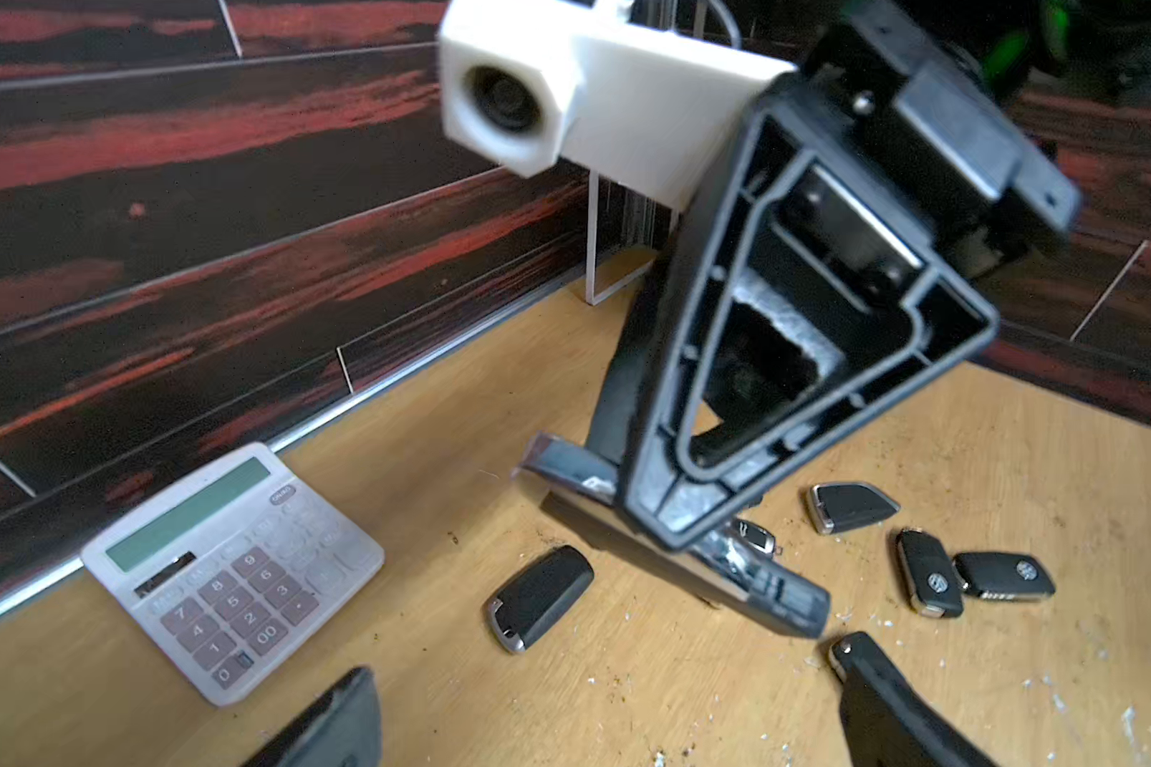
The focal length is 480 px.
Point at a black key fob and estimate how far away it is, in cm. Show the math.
Position in the image: (538, 596)
Edge pixels: (517, 574), (560, 618)
Size in the image = sqrt((560 - 517)^2 + (618 - 574)^2) = 62 px
Physical size ≈ 4.0 cm
Distance = focal length * physical size / size in the image = 480 * 4.0 / 62 = 31.0 cm
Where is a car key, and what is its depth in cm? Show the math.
Position in the image: (996, 575)
Edge pixels: (960, 576), (1049, 576)
Size in the image = 1049 - 960 = 89 px
Physical size ≈ 7.0 cm
Distance = focal length * physical size / size in the image = 480 * 7.0 / 89 = 37.8 cm
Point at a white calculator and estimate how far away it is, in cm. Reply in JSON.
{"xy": [237, 560], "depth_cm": 32.8}
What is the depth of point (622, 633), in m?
0.327
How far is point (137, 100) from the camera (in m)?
0.298
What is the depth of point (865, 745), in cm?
8.6
